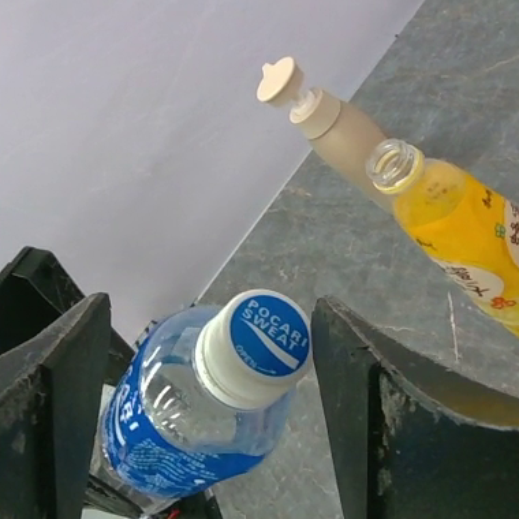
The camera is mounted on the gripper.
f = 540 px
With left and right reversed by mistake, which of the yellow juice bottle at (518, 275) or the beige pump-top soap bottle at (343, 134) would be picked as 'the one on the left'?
The yellow juice bottle
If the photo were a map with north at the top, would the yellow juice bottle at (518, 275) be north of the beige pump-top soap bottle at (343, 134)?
No
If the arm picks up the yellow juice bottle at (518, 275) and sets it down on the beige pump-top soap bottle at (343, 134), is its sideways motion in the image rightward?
No
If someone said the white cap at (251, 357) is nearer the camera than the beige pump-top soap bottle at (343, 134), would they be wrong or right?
Right
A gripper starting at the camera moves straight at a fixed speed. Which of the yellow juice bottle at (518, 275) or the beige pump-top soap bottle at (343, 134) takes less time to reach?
The yellow juice bottle
